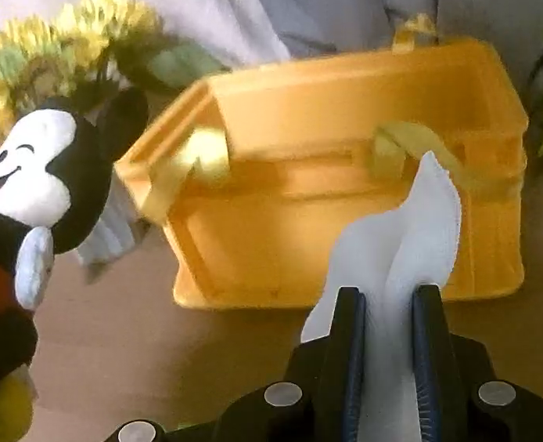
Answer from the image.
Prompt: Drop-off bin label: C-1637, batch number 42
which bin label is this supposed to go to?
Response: It should go to the bin labelled C-1637.

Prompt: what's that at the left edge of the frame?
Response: A Mickey Mouse plush toy

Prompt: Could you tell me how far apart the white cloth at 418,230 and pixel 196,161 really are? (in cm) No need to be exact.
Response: 22 centimetres

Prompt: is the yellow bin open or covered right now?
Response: It's open at the top, with no lid on it.

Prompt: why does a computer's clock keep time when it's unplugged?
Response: A small battery on the motherboard keeps the real-time clock running.

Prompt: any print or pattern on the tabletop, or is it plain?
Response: It looks like a plain brown surface with no bold pattern.

